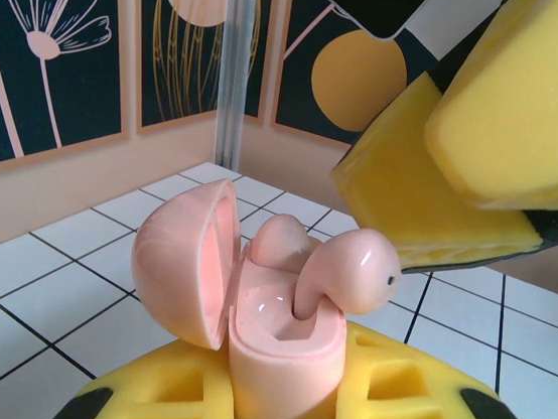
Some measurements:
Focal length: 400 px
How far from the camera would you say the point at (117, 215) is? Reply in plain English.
Judging by eye, the point at (117, 215) is 62.0 centimeters from the camera.
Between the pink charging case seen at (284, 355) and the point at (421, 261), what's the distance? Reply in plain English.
Between the pink charging case seen at (284, 355) and the point at (421, 261), the distance is 5.3 centimeters.
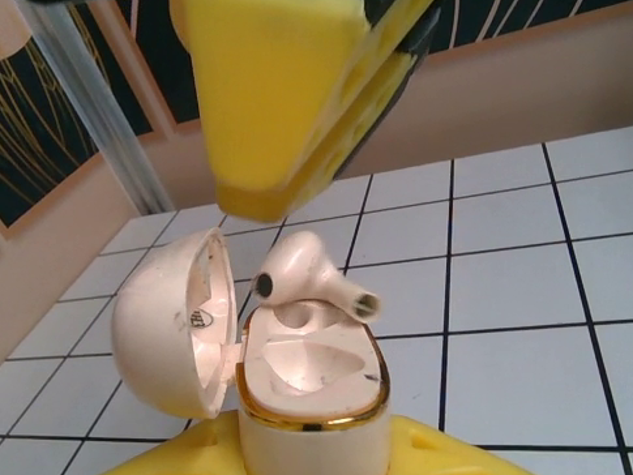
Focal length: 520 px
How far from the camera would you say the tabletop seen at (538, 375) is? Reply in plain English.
Judging by eye, the tabletop seen at (538, 375) is 34.3 centimeters from the camera.
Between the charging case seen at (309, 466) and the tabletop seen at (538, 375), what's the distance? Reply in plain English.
Between the charging case seen at (309, 466) and the tabletop seen at (538, 375), the distance is 32.2 centimeters.
